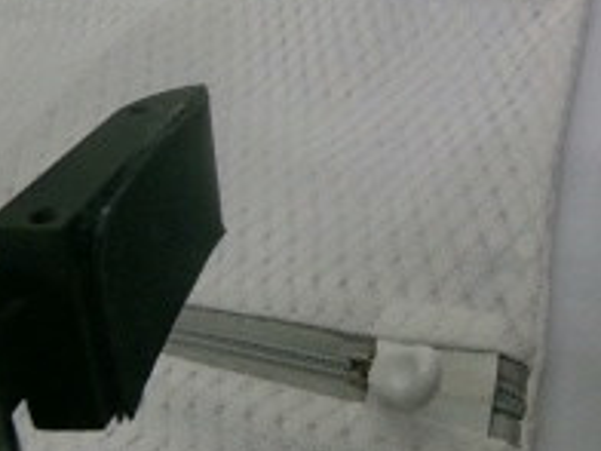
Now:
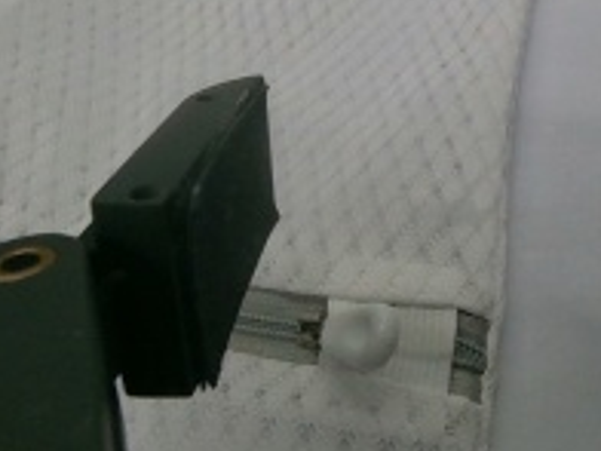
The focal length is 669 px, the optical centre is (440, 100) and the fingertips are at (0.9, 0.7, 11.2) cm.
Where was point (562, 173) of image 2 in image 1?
out of view
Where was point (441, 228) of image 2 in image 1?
[485, 275]
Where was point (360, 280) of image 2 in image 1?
[407, 323]
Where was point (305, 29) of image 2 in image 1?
[362, 79]
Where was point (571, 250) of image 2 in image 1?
out of view
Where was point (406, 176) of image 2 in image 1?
[453, 223]
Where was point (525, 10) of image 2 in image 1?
[573, 63]
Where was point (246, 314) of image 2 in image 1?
[302, 351]
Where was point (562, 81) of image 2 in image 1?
out of view
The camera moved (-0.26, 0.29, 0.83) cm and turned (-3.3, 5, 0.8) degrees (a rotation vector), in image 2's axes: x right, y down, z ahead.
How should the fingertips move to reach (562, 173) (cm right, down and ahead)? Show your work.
In image 1: out of view, so can't triangulate
Depth ~ 15.1 cm
Right of the camera = (x - centre x) * depth / focal length = (562 - 440) * 15.1 / 669 = 2.8 cm
Down from the camera = (y - centre y) * depth / focal length = (173 - 100) * 15.1 / 669 = 1.6 cm
Offset = (right, down, depth) - fingertips = (2.8, 1.6, 15.1) - (0.9, 0.7, 11.2) = (1.9, 0.9, 3.9) cm
Between the fingers? no
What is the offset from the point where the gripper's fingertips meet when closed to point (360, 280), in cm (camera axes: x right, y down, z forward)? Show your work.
In image 1: (407, 323)
Lens distortion: small
With the camera's turn undone = (407, 323) rotated by (3.3, -5, -0.8) degrees = (352, 283)
Parallax in x = 352 - 360 = -8 px, too small to triangulate
Depth ~ 13.9 cm
Right of the camera = (x - centre x) * depth / focal length = (360 - 440) * 13.9 / 669 = -1.7 cm
Down from the camera = (y - centre y) * depth / focal length = (280 - 100) * 13.9 / 669 = 3.7 cm
Offset = (right, down, depth) - fingertips = (-1.7, 3.7, 13.9) - (0.9, 0.7, 11.2) = (-2.6, 3.0, 2.7) cm
Between the fingers? no
